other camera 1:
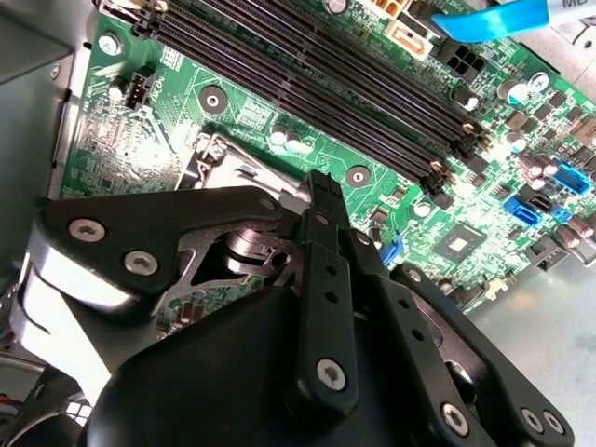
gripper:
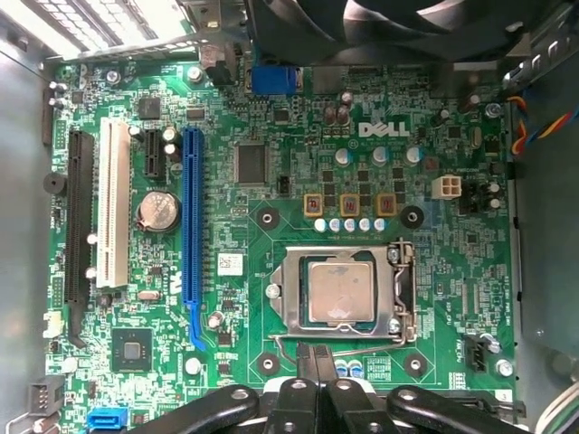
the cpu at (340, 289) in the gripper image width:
32 mm
